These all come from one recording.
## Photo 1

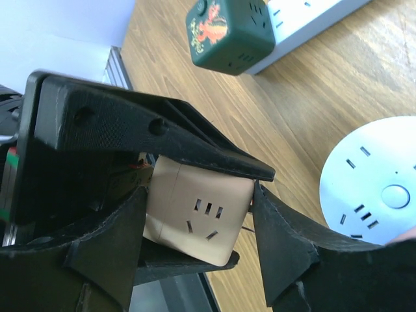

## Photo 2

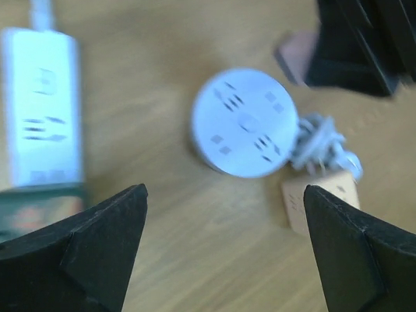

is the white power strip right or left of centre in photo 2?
left

